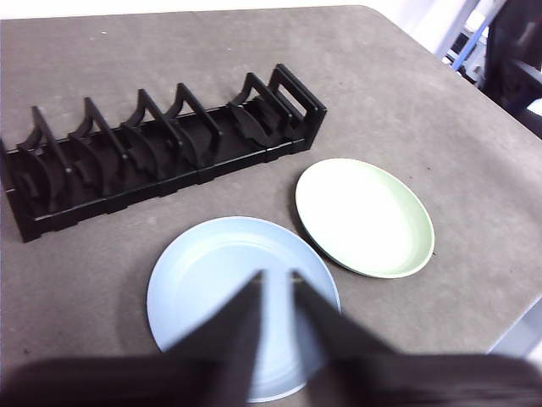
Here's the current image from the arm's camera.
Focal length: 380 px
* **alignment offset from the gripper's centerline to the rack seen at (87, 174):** 9 inches left; 2 inches down
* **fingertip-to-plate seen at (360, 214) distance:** 17 inches
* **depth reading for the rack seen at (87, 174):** 17 inches
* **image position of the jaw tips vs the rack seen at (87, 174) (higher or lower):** Lower
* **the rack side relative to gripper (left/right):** Left
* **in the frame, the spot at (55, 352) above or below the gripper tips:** Below
